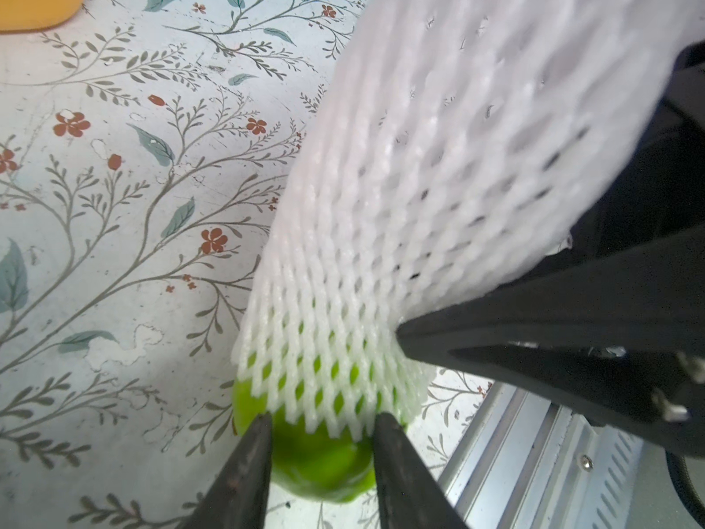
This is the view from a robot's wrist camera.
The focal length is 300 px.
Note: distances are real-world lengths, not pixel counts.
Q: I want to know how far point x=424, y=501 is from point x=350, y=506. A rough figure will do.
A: roughly 0.11 m
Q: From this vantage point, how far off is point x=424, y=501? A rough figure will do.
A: roughly 0.06 m
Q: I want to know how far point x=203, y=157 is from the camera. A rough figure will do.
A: roughly 0.17 m
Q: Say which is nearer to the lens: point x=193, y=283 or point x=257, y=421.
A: point x=257, y=421
